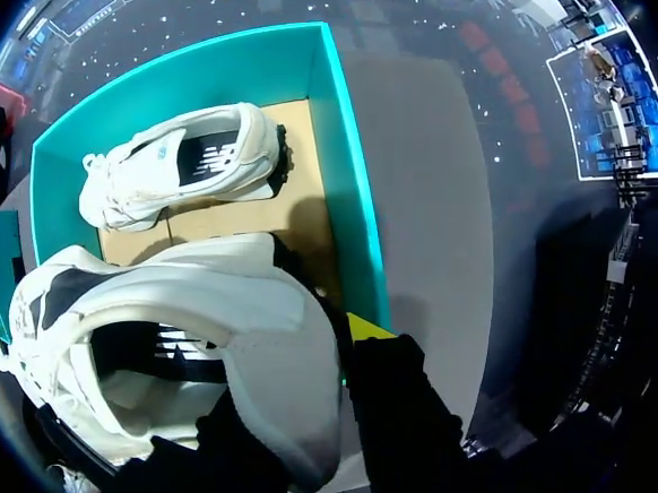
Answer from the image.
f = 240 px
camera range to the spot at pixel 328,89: 6.5 inches.
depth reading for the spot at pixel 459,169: 12.7 inches.
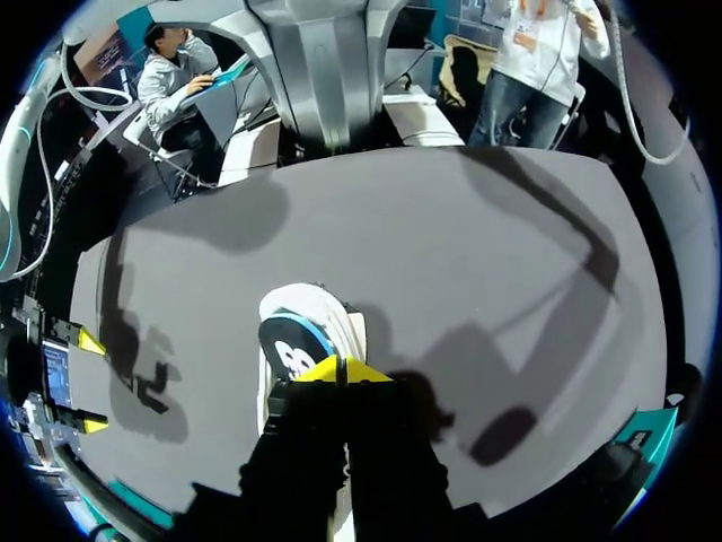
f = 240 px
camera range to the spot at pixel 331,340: 5.5 inches.
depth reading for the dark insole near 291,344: 5.7 inches.
